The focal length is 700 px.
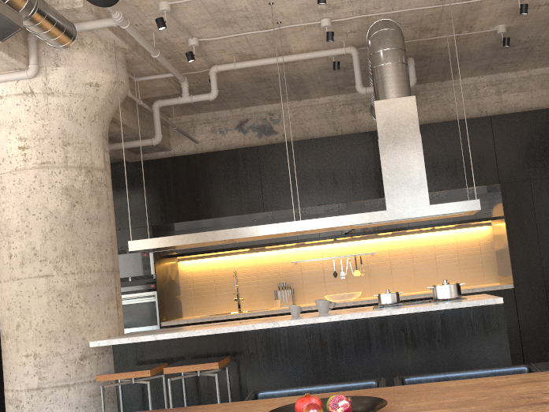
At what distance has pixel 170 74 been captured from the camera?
7.53 meters

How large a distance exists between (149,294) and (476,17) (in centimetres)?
507

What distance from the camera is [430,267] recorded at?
938 centimetres

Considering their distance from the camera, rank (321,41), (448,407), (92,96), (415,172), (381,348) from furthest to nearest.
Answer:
(321,41) > (92,96) > (415,172) > (381,348) > (448,407)

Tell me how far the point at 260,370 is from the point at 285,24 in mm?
3359

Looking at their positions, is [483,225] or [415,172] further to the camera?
[483,225]

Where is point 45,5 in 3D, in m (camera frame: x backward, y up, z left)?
(-5.18, 1.44, 1.65)

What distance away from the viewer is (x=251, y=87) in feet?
29.6

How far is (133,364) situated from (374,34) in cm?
370

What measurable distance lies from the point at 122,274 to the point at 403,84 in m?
4.56

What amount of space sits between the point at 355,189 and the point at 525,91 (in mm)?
2901

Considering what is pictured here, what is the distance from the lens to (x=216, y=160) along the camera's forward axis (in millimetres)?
8928

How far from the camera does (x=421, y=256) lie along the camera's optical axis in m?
9.41

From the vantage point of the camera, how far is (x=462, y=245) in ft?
30.6

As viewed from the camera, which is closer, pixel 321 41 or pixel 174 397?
pixel 174 397

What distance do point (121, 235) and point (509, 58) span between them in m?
5.44

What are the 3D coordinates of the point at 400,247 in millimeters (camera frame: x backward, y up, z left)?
(-9461, -566, -1723)

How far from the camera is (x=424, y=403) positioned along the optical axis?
257 cm

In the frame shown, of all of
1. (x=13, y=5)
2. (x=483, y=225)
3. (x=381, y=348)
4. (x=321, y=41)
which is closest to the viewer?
(x=13, y=5)

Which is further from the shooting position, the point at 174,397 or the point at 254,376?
the point at 174,397

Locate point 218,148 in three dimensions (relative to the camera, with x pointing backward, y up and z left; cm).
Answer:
(-1000, 81, 79)

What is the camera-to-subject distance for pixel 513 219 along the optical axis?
8.30 meters

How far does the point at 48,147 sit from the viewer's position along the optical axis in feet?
20.7
